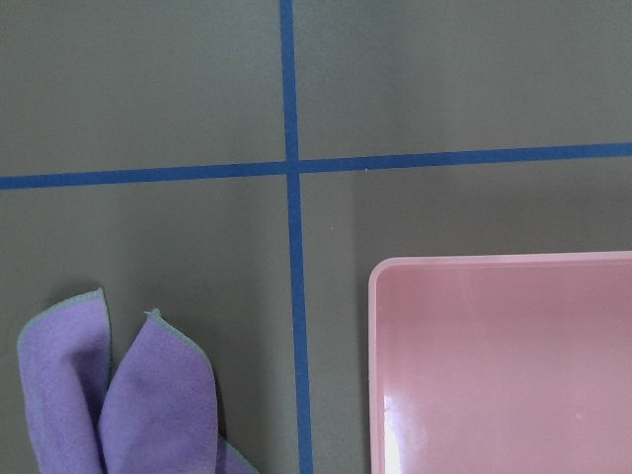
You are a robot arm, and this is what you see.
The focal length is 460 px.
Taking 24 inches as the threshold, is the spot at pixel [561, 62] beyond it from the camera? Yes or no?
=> No
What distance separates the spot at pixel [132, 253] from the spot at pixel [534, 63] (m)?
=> 0.340 meters
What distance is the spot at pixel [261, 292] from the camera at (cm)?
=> 34.9 centimeters
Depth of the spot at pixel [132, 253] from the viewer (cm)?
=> 35.3 centimeters
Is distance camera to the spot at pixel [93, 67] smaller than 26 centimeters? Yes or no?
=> No
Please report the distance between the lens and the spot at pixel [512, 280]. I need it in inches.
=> 13.5 inches
